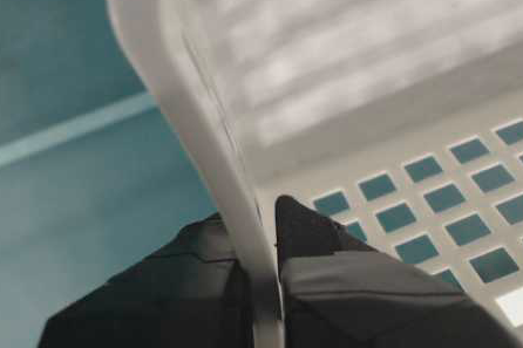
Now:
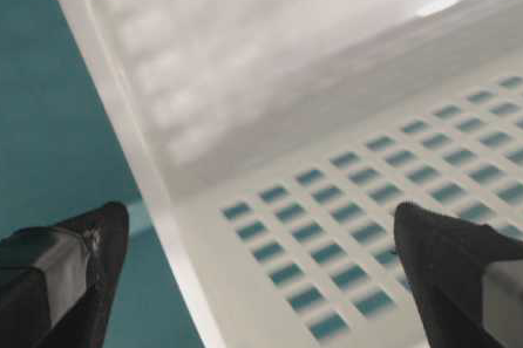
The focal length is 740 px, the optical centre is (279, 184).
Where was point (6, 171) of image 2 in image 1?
[81, 59]
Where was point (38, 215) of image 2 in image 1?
[97, 83]
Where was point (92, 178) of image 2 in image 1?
[123, 65]
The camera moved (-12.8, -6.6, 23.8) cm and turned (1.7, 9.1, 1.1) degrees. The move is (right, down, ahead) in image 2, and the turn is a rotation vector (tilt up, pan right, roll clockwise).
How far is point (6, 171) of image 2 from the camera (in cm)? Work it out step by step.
In image 1: (81, 59)
Lens distortion: small
Corrected for the turn = (81, 59) rotated by (-1.7, -9.1, -1.1) degrees = (-53, 80)
Shift in y = 80 − 171 = -91 px
Pixels from centre = 80 − 184 = -104 px
Depth = (focal length × move down − pixels from centre × move ahead) / shift = (740 × (-6.6) − (-104) × 23.8) / (-91) = (-4884 − (-2475.2)) / (-91) = -2408.8 / (-91) = 26.5 cm
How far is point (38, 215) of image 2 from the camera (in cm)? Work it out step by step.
In image 1: (97, 83)
Lens distortion: small
Corrected for the turn = (97, 83) rotated by (-1.7, -9.1, -1.1) degrees = (-35, 105)
Shift in y = 105 − 215 = -110 px
Pixels from centre = 105 − 184 = -79 px
Depth = (focal length × move down − pixels from centre × move ahead) / shift = (740 × (-6.6) − (-79) × 23.8) / (-110) = (-4884 − (-1880.2)) / (-110) = -3003.8 / (-110) = 27.3 cm
